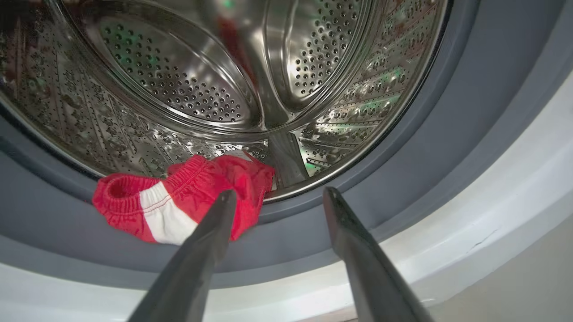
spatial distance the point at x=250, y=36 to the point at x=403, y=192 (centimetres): 33
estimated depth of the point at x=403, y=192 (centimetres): 16
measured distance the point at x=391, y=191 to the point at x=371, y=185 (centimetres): 2
